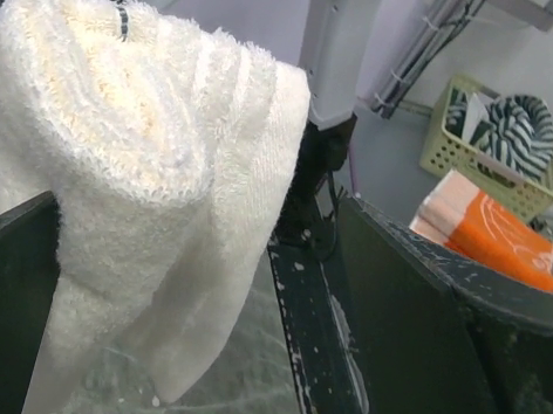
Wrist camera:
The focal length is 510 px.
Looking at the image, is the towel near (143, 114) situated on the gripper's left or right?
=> left
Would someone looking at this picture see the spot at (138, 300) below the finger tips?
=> yes
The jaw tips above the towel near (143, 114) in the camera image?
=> no
